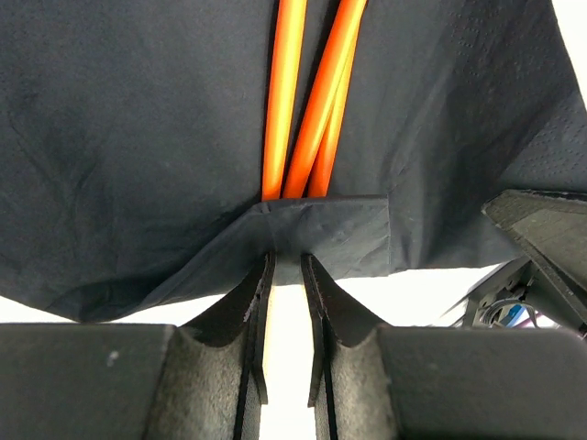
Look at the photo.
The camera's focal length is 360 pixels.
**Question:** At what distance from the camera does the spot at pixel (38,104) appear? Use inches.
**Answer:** ~3.3 in

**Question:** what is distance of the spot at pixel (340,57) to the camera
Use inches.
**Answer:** ~4.5 in

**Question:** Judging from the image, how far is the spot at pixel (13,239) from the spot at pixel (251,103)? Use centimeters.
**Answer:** ~7.6 cm

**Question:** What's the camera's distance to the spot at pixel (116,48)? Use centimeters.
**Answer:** ~8.8 cm

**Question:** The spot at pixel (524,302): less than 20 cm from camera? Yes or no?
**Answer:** no

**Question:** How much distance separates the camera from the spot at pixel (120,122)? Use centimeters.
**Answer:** ~9.6 cm

